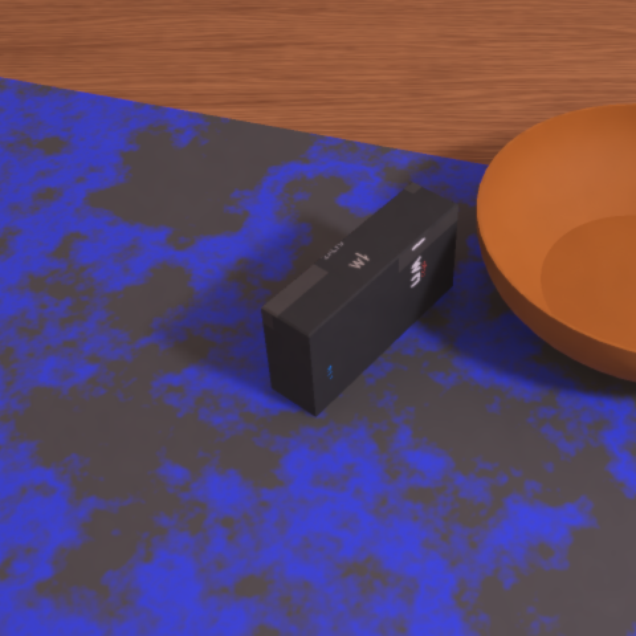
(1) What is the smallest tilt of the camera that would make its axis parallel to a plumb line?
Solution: 43°
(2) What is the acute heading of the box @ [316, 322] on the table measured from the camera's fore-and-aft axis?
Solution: 44°
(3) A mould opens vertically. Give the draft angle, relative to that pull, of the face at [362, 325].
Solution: 0°
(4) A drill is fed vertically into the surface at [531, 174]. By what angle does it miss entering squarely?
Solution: 57°
